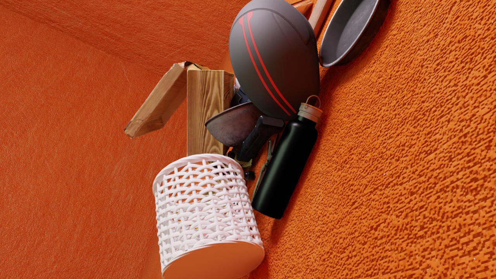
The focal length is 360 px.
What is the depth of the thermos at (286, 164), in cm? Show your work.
Edge pixels: (318, 96), (264, 214)
Actual size across the view ≈ 23.8 cm
Size in pixels = √((318 - 264)² + (214 - 96)²) = 130 px
Distance from the camera = focal length × actual size / size in pixels = 360 × 23.8 / 130 = 65.9 cm
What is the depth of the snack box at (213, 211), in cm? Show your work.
Edge pixels: (196, 203), (239, 203)
Actual size across the view ≈ 12.6 cm
Size in pixels = 239 - 196 = 43 px
Distance from the camera = focal length × actual size / size in pixels = 360 × 12.6 / 43 = 105.5 cm
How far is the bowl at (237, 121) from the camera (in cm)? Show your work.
Edge pixels: (252, 102), (216, 139)
Actual size across the view ≈ 11.4 cm
Size in pixels = √((252 - 216)² + (139 - 102)²) = 52 px
Distance from the camera = focal length × actual size / size in pixels = 360 × 11.4 / 52 = 78.9 cm
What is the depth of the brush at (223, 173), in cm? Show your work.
Edge pixels: (204, 194), (243, 179)
Actual size across the view ≈ 12.1 cm
Size in pixels = √((243 - 204)² + (194 - 179)²) = 42 px
Distance from the camera = focal length × actual size / size in pixels = 360 × 12.1 / 42 = 103.7 cm
